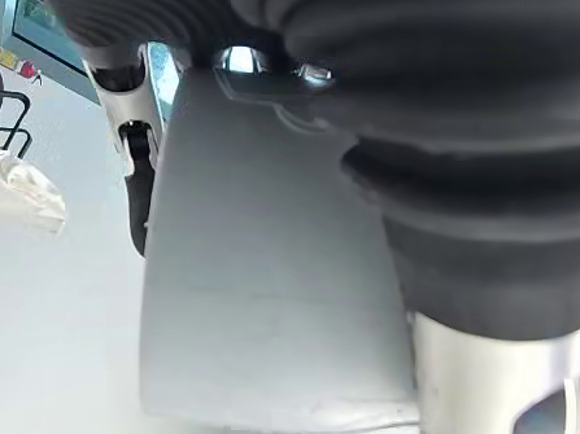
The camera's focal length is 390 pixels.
The cup at (261, 284) is at a depth of 7.4 cm.
Looking through the camera, the spot at (200, 312) is about 7.4 cm away.
Between the spot at (476, 35) and the spot at (168, 280), the nearer to the camera turns out to be the spot at (476, 35).
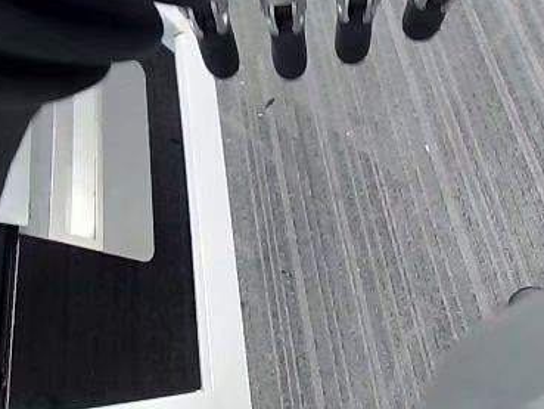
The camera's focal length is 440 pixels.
The silver door at (93, 176) is at a depth of 53.4 cm.
Looking through the camera, the spot at (491, 37) is about 66.1 cm away.
Between the spot at (532, 84) and the spot at (301, 133), the nearer to the camera turns out to be the spot at (532, 84).
